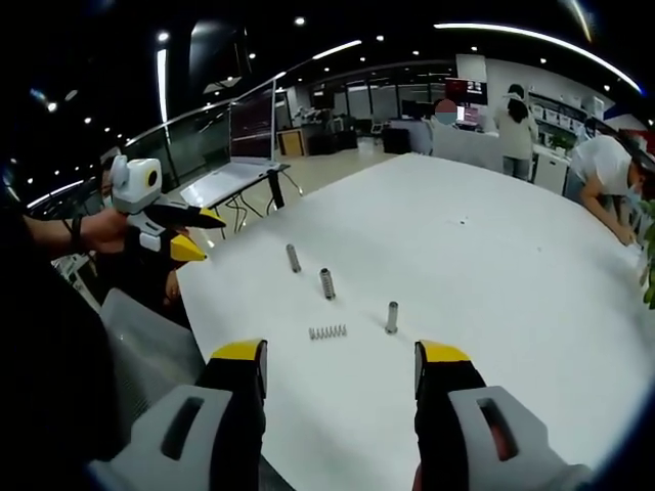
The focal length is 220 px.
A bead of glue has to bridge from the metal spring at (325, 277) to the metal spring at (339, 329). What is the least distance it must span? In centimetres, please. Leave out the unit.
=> 5.0
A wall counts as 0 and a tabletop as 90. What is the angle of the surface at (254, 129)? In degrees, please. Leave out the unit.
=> 12
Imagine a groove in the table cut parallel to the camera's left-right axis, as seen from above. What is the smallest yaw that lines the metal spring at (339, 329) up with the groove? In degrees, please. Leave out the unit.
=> 3
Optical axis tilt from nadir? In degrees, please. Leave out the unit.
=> 56
